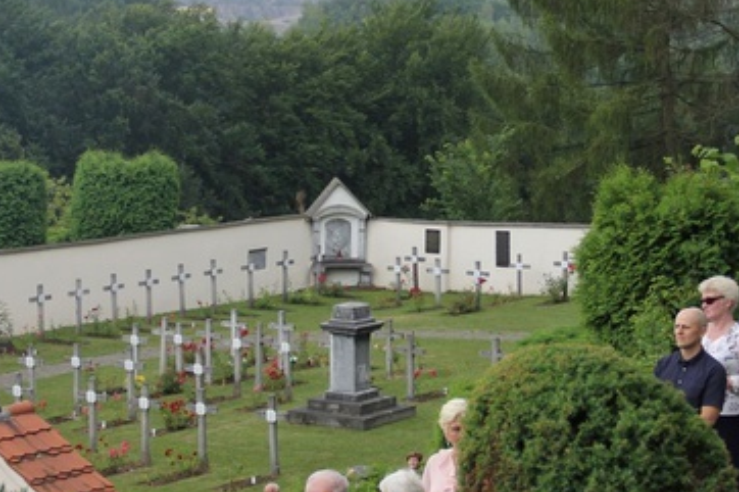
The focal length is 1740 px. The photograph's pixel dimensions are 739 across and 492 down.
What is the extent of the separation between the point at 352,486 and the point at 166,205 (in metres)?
26.9

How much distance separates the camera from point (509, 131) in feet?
124

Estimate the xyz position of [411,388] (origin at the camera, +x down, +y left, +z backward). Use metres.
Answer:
(1.66, -0.49, -20.25)

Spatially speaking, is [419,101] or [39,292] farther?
[419,101]

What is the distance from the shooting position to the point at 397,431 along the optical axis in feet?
61.2

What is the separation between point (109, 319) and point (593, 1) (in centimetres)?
1227

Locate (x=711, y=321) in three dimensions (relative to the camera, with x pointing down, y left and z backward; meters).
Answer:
(0.43, -1.94, -9.80)

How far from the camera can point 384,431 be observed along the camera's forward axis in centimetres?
1876

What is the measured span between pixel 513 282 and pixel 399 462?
15950 mm

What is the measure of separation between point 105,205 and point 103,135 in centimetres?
2229

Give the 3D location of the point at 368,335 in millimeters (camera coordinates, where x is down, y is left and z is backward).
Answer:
(996, 10, -19298)

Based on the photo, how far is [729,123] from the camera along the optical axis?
35626 mm

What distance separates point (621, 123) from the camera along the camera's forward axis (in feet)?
115

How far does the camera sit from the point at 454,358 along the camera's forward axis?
2305 centimetres

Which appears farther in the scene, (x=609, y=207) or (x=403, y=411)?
(x=403, y=411)

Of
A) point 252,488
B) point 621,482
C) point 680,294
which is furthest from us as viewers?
point 252,488

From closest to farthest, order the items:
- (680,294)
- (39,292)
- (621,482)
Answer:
(621,482)
(680,294)
(39,292)

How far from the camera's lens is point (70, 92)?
58.1 metres

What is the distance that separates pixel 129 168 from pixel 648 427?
30.7 m

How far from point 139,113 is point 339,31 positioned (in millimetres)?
7234

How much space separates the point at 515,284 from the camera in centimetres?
3059

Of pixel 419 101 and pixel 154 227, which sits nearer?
pixel 154 227

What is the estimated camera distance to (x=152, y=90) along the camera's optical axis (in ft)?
190
